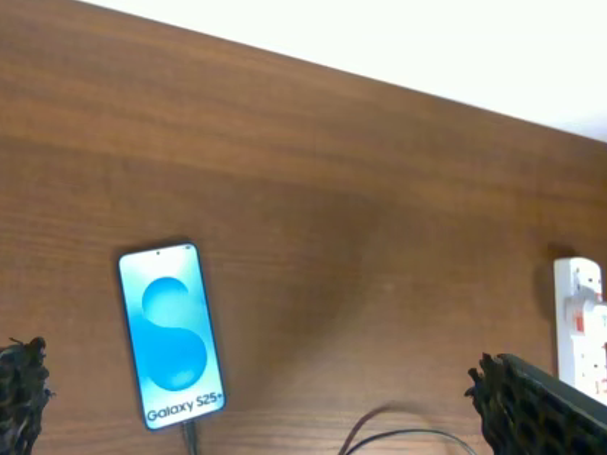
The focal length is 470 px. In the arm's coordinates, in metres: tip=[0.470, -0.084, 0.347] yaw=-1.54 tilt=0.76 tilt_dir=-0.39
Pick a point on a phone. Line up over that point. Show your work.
Phone: pixel (180, 387)
Going straight down, the gripper lands at: (124, 328)
Error right in the picture ≈ 0.051 m
Error up in the picture ≈ -0.052 m
Picture right, in the arm's axes = (cos(yaw), sin(yaw)) = (cos(-1.54), sin(-1.54)) = (0.031, -1.000)
Picture up, in the arm's axes = (-sin(yaw), cos(yaw)) = (1.000, 0.031)
Move = error right * picture right + error up * picture up = 0.051 * (0.031, -1.000) + (-0.052) * (1.000, 0.031) = (-0.050, -0.053) m
Target = tip + move = (0.470, -0.084) + (-0.050, -0.053) = (0.420, -0.137) m
Distance to move = sqrt((-0.050)^2 + (-0.053)^2) = 0.073 m
Lined up before the move (within 0.02 m)? 0.073 >= 0.02, so no
